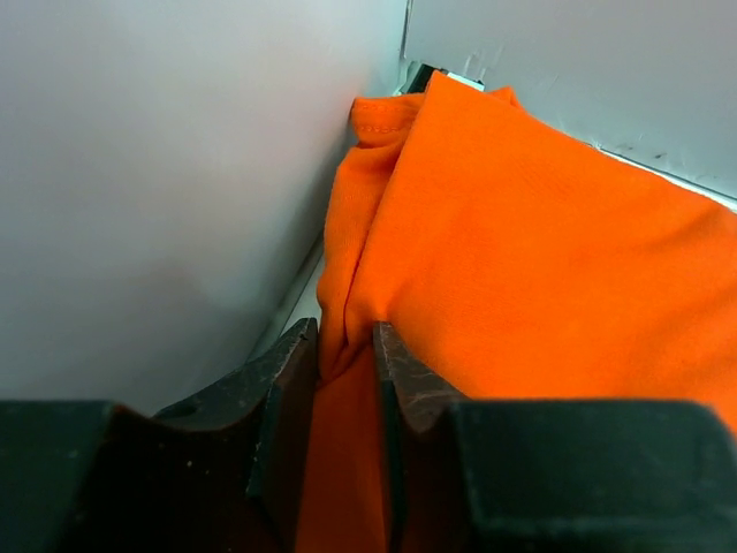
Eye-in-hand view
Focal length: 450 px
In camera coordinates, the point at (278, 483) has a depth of 88 mm.
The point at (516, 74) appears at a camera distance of 186 mm.
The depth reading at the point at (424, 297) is 142 mm.
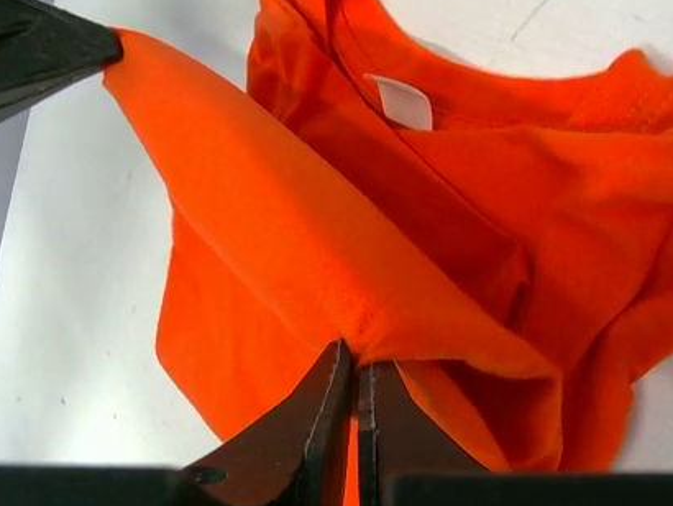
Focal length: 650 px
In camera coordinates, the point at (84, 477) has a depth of 34 mm.
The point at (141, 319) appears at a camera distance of 458 mm.
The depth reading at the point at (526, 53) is 235 mm.
